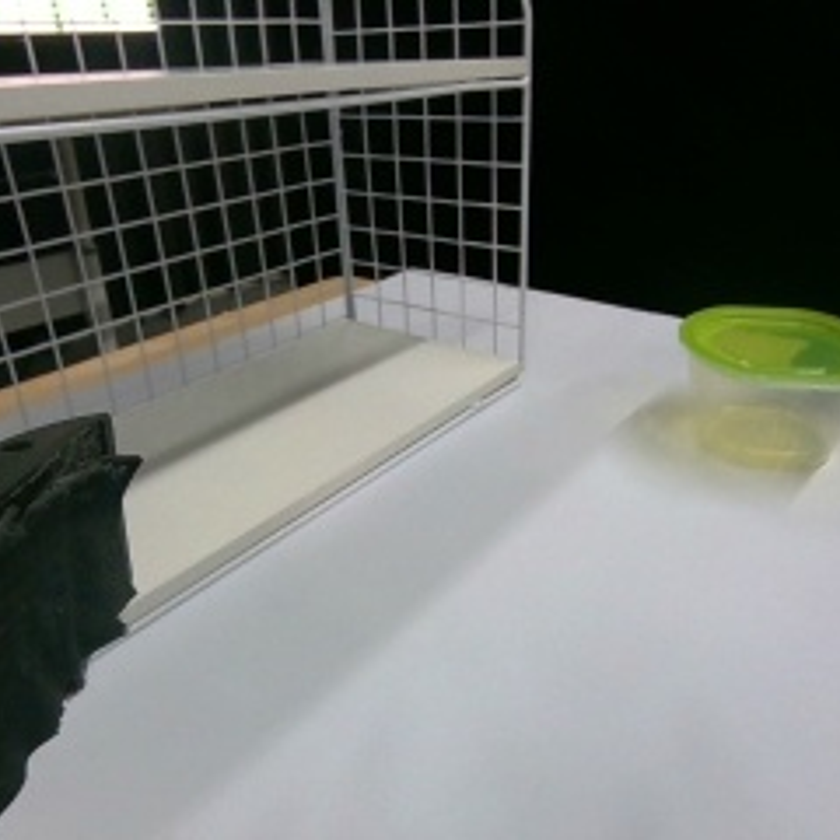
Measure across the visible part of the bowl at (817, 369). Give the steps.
True size ≈ 9.0 cm
Opposite edges: (785, 309), (785, 467)
Size in pixels = 467 - 309 = 158 px
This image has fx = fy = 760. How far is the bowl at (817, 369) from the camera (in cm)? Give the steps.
Depth = focal length × true size / size in pixels = 760 × 9.0 / 158 = 43.3 cm
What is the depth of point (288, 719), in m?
0.26
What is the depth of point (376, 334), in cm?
56.0
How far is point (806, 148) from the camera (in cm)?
68.7
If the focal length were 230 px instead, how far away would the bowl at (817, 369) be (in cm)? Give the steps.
Depth = focal length × true size / size in pixels = 230 × 9.0 / 158 = 13.1 cm
